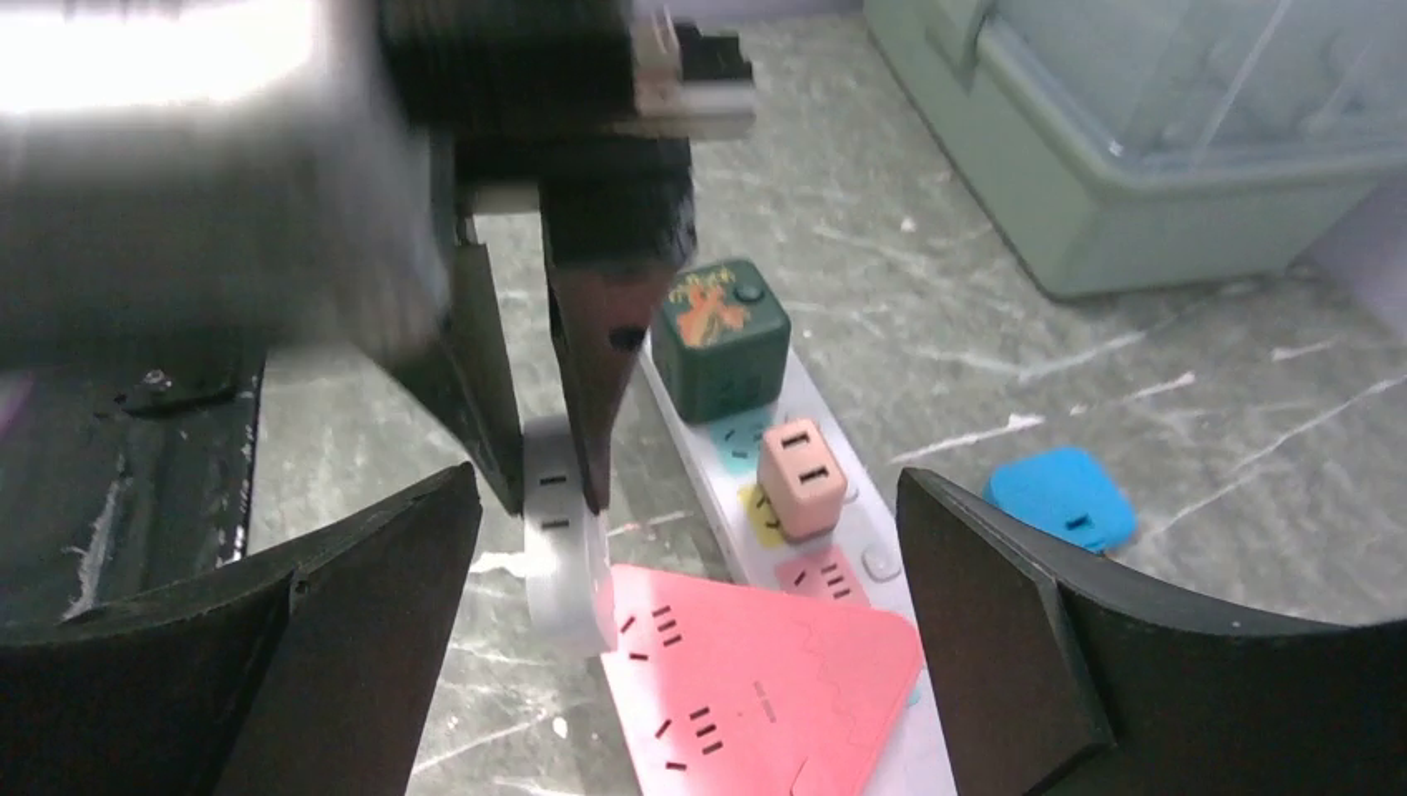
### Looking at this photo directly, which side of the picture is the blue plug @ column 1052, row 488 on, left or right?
right

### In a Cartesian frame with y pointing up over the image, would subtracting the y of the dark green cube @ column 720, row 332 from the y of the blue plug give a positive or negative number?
negative

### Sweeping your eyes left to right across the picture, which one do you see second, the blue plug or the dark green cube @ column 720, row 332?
the blue plug

